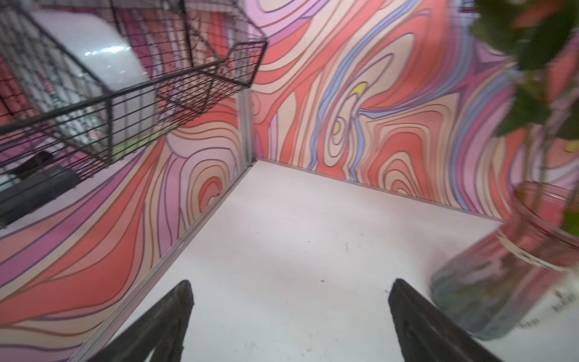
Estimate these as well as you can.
Which of these is closer to the viewer: point (168, 39) or point (430, 236)?
1: point (430, 236)
2: point (168, 39)
2: point (168, 39)
If I drew a straight line from point (218, 173) to point (428, 117), how long would it be?
1: 22 inches
2: 33 inches
1: 22 inches
What's the distance to point (234, 329) from the camera position?
1: 42 inches
2: 22 inches
3: 12 inches
4: 78 inches
3: 12 inches
Guess how far point (52, 216) is from the lens.
1: 7 inches
2: 15 inches
3: 10 inches
4: 4 inches
3: 10 inches
Where along the depth axis is point (428, 117), counting from the camera?
1: 8 inches
2: 13 inches
3: 19 inches
3: 19 inches
What's the camera's distance to point (218, 173)?
1: 11 inches
2: 3 inches
3: 5 inches
4: 22 inches
4: 22 inches
Estimate depth: point (175, 204).
1: 17 inches
2: 9 inches
3: 33 inches
1: 17 inches
